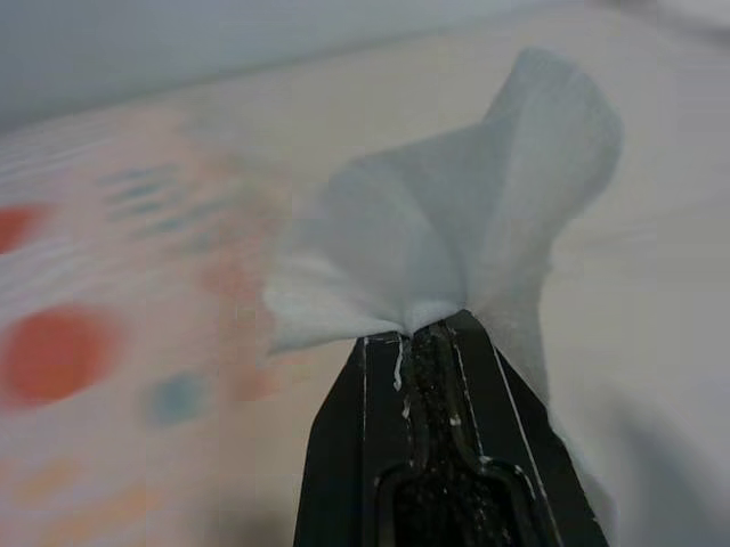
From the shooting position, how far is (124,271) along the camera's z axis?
282 millimetres

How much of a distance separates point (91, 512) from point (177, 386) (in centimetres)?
6.7

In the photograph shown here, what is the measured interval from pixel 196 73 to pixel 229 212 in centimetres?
61.7

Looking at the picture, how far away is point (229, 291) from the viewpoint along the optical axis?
0.31m

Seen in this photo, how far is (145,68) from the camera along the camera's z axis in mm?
826

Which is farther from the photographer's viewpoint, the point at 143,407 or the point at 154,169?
the point at 154,169

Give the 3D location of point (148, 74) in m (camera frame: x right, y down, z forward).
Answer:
(-0.394, -0.360, 0.833)

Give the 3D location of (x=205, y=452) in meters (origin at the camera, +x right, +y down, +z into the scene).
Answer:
(-0.084, 0.093, 0.239)

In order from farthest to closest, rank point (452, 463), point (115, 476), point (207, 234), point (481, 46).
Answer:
point (481, 46) → point (207, 234) → point (115, 476) → point (452, 463)

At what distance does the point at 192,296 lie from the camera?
0.952 feet

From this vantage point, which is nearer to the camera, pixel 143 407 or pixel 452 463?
pixel 452 463

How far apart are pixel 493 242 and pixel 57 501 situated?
223 mm

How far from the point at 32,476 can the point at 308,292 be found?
7.81 inches

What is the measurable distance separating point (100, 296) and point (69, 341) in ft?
0.10

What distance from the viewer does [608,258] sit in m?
0.46

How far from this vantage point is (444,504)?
6.1 centimetres

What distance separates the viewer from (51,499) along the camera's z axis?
0.21m

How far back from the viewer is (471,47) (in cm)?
81.5

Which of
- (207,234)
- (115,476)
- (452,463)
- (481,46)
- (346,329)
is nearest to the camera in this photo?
(452,463)

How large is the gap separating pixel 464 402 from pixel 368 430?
15 millimetres

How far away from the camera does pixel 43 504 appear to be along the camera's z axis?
0.20 meters

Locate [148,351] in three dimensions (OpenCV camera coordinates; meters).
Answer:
(-0.122, 0.044, 0.258)

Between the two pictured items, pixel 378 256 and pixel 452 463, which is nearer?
pixel 452 463
